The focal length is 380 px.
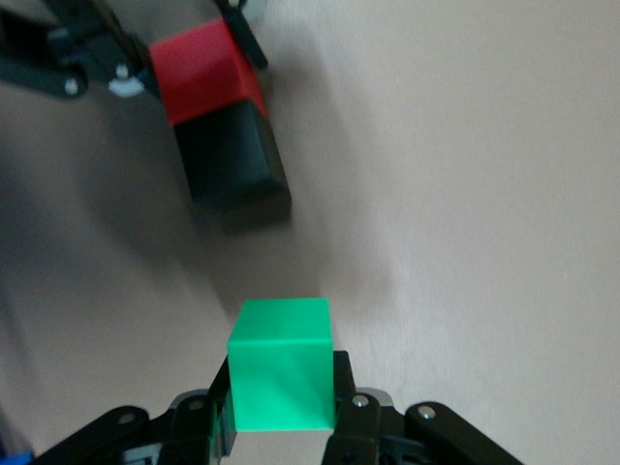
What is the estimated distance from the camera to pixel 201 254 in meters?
0.193

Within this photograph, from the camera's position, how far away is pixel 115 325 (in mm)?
197

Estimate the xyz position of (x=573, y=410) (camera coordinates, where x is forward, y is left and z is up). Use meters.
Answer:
(0.192, -0.136, -0.091)

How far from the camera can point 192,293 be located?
0.639 ft

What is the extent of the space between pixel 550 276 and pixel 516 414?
0.074 meters

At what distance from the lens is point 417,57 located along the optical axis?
18.3cm

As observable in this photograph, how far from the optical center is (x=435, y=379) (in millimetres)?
194

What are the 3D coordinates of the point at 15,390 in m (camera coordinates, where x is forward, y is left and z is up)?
(0.202, 0.161, -0.085)

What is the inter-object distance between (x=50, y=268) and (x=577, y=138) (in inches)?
10.91

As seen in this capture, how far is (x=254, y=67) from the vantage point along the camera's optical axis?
0.183 m

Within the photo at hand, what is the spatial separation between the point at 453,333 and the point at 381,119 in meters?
0.115

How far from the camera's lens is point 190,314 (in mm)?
196

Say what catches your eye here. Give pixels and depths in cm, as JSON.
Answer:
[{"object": "green cube", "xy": [282, 363], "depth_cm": 12.3}, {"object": "black cube", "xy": [233, 160], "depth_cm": 15.4}]

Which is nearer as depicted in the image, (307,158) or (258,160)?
(258,160)

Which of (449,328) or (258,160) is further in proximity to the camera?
(449,328)

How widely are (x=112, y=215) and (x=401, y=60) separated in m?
0.166

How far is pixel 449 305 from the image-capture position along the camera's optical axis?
19.1 cm
